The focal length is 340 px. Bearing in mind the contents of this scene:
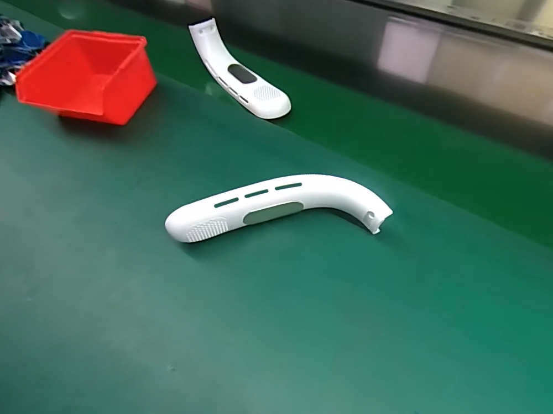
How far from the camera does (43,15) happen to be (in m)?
0.724

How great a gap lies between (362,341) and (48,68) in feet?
1.541

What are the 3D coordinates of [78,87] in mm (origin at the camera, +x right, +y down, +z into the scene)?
(-271, -164, 466)

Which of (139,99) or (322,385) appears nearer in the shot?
(322,385)

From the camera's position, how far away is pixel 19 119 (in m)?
0.462

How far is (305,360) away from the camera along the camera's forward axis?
0.266 meters

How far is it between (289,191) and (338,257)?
76mm

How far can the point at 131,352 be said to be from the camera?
275 mm

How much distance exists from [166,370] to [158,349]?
0.058ft

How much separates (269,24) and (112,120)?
1922 millimetres

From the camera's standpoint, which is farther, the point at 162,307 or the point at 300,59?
the point at 300,59

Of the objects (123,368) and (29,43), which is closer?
(123,368)

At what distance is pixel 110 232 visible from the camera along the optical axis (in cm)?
33.6

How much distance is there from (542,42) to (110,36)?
672 millimetres

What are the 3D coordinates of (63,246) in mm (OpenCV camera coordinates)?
(-200, 37, 319)

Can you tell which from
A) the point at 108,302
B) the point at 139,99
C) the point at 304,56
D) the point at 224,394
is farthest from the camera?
the point at 304,56

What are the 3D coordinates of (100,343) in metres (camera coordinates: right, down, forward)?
(-0.146, 0.113, 0.282)

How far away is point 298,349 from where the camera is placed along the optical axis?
0.887ft

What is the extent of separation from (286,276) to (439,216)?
0.165 meters

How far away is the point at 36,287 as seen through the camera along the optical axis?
0.309 metres

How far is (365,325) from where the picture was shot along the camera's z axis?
0.923 feet

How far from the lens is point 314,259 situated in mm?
318

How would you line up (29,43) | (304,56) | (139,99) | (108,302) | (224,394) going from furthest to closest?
1. (304,56)
2. (29,43)
3. (139,99)
4. (108,302)
5. (224,394)
